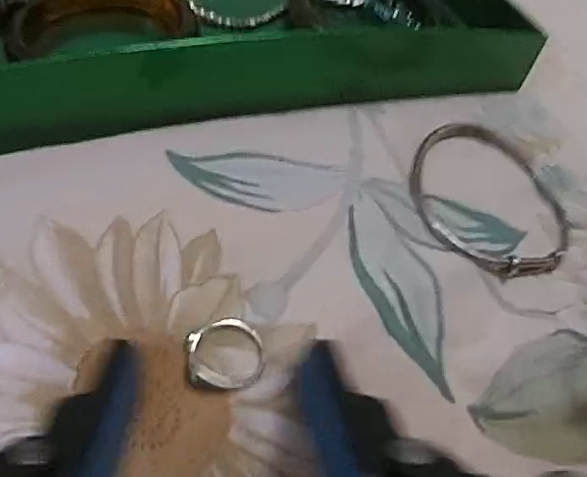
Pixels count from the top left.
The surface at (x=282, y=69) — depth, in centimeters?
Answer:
Around 17.0 cm.
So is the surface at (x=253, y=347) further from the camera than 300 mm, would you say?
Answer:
No.
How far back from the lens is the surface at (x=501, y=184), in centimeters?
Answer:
19.0 cm, roughly.
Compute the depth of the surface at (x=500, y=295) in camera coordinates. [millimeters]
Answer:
Around 158 mm.
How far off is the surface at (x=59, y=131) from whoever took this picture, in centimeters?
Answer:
Approximately 15.0 cm.
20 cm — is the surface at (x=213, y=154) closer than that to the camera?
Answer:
Yes.
